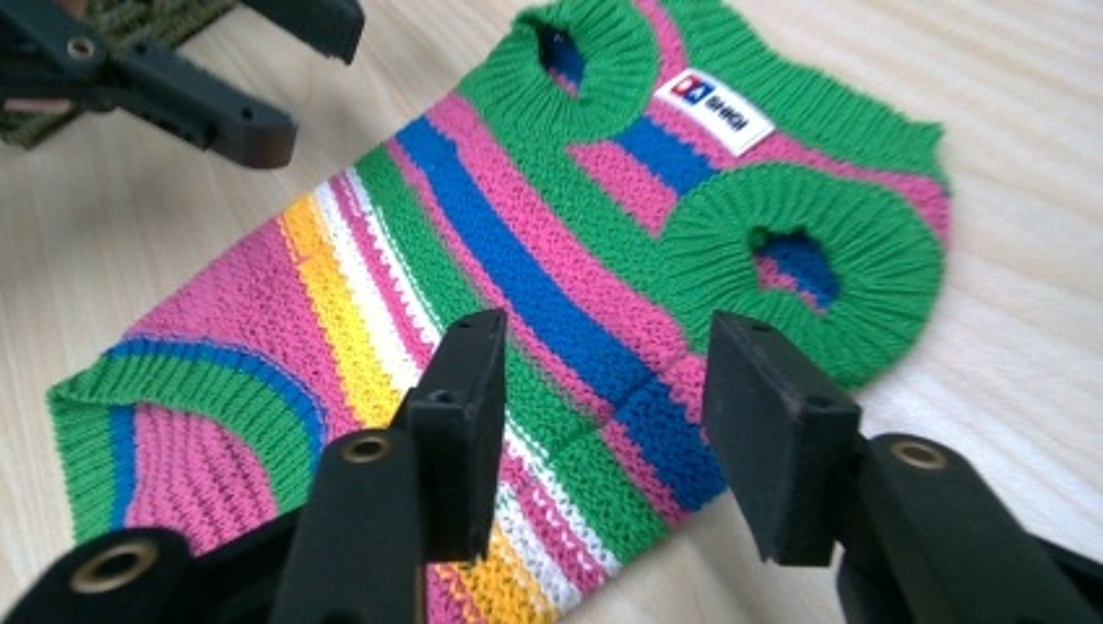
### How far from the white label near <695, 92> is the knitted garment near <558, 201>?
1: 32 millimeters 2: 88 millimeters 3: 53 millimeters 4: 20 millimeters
3

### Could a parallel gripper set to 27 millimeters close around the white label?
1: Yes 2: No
1

